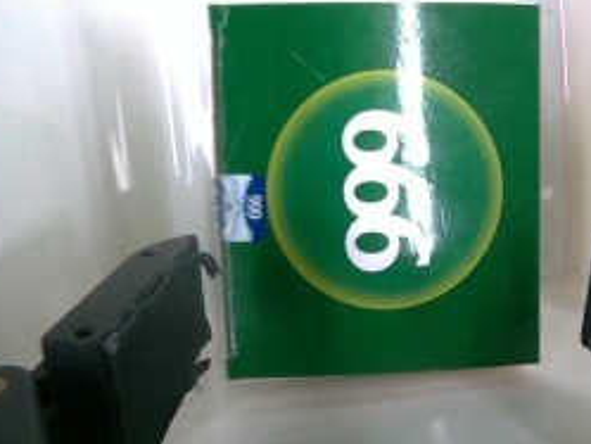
In this picture, how far from the camera is the point at column 162, row 1?

From the viewpoint of this photo, the point at column 162, row 1 is 19.2cm away.

Estimate how far the point at column 549, row 29 lies from the point at column 162, row 1 in the physical scene.

The point at column 162, row 1 and the point at column 549, row 29 sit about 14.3cm from each other.

Is the camera closer to the point at column 179, row 84 than to the point at column 67, row 414? Reply YES or NO.

NO

Where along the depth axis is the point at column 585, row 181, counting from the camera?

The camera is separated from the point at column 585, row 181 by 19.0cm.

